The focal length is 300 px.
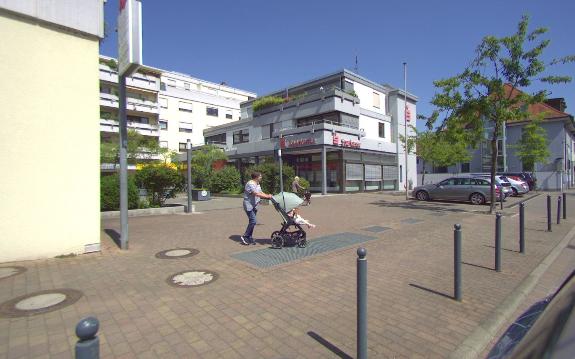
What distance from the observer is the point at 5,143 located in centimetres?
472

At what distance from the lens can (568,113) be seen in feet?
97.9

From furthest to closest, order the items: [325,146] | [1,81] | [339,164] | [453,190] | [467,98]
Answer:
1. [339,164]
2. [325,146]
3. [453,190]
4. [467,98]
5. [1,81]

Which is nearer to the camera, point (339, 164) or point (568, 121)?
point (339, 164)

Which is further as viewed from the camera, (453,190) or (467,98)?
(453,190)

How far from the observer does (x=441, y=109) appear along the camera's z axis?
41.6ft

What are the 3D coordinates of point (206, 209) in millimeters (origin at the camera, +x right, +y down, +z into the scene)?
(-3693, 1528, 14170)

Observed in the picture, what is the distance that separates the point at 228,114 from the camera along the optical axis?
49.7 m

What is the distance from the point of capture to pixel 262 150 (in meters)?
25.3

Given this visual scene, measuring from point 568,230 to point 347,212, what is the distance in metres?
6.45

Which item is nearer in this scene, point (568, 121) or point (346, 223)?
point (346, 223)

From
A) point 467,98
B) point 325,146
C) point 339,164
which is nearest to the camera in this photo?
point 467,98

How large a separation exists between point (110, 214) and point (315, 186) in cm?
1823

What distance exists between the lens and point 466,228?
8399mm

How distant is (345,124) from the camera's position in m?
23.5

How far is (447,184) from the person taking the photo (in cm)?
1648

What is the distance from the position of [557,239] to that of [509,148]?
32550 millimetres

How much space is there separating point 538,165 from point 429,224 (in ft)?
105

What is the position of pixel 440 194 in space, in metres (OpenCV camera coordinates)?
(8.84, 1.02, 16.75)

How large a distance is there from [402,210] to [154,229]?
31.8 ft

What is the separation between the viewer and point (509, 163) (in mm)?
33361

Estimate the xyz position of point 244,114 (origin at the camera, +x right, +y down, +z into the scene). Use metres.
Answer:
(-4.49, -6.75, 33.90)

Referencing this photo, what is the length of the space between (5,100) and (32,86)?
0.43m
